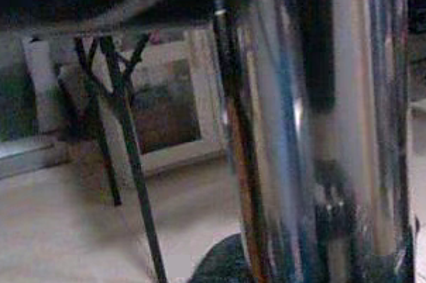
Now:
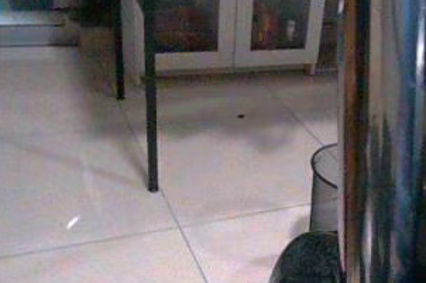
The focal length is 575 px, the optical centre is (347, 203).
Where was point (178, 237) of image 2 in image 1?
out of view
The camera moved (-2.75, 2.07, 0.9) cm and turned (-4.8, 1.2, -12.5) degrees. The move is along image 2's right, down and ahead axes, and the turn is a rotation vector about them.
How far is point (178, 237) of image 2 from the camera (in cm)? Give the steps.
Match in image 1: out of view, so can't triangulate
Depth ≈ 129.8 cm
